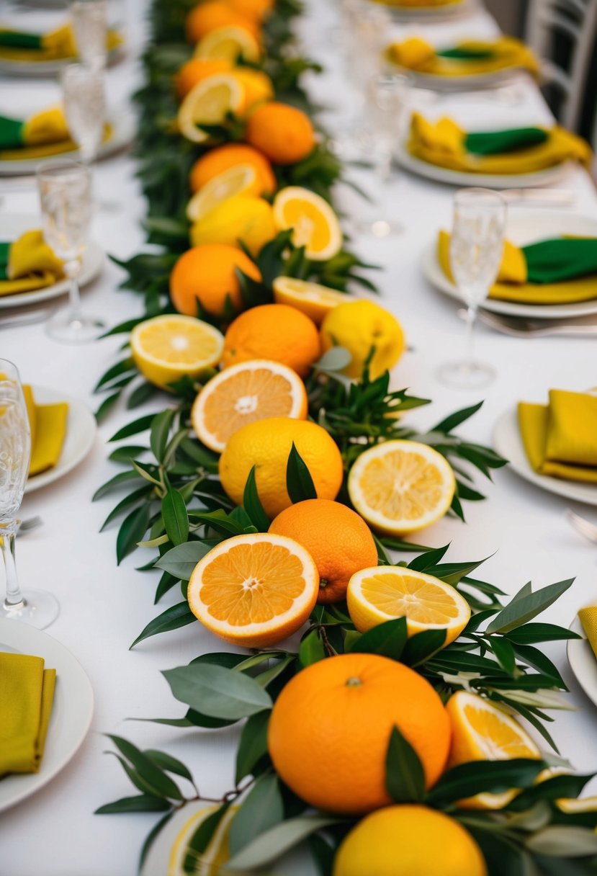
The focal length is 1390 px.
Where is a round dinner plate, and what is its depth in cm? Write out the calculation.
Pixel: (72, 438)
Edges: (57, 479), (72, 398)
Span in pixels = √((72 − 57)² + (479 − 398)²) = 82 px
Real span ≈ 6.8 cm
Depth = focal length × real span ÷ span in pixels = 1390 × 6.8 ÷ 82 = 115.3 cm
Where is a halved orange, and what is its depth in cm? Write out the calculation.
Pixel: (254, 588)
Edges: (189, 603), (319, 576)
Span in pixels = √((319 − 189)² + (603 − 576)²) = 133 px
Real span ≈ 8.9 cm
Depth = focal length × real span ÷ span in pixels = 1390 × 8.9 ÷ 133 = 93.0 cm
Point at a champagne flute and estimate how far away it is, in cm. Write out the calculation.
Pixel: (474, 272)
Edges: (466, 388), (482, 189)
Span in pixels = √((482 − 466)² + (388 − 189)²) = 200 px
Real span ≈ 18.0 cm
Depth = focal length × real span ÷ span in pixels = 1390 × 18.0 ÷ 200 = 125.1 cm
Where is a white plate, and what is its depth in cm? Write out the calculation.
Pixel: (479, 177)
Edges: (398, 163), (564, 175)
Span in pixels = √((564 − 398)² + (175 − 163)²) = 166 px
Real span ≈ 19.9 cm
Depth = focal length × real span ÷ span in pixels = 1390 × 19.9 ÷ 166 = 166.6 cm
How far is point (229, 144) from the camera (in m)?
1.57
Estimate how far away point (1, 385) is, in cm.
94.4
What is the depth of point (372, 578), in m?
0.94
